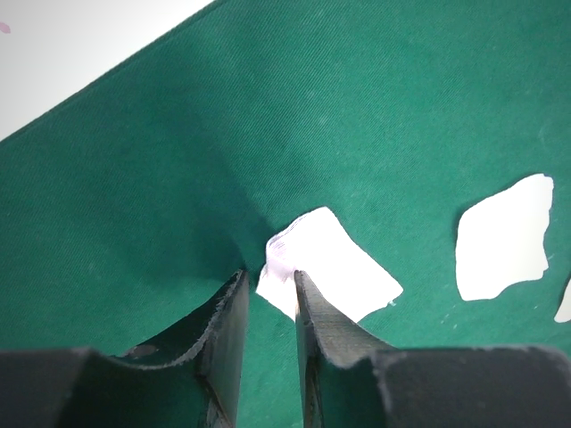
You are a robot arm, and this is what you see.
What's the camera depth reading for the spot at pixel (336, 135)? about 0.126 m
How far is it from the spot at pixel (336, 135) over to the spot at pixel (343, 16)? about 0.038 m
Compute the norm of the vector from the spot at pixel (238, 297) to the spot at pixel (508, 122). about 0.127 m
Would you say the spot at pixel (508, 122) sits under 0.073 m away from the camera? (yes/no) no
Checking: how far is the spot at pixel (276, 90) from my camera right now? about 0.114 m
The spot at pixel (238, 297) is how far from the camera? about 0.116 m
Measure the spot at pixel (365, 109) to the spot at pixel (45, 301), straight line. about 0.142 m
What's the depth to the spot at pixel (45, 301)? about 0.135 m
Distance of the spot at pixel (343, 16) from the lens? about 0.107 m
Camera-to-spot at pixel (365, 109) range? about 0.124 m
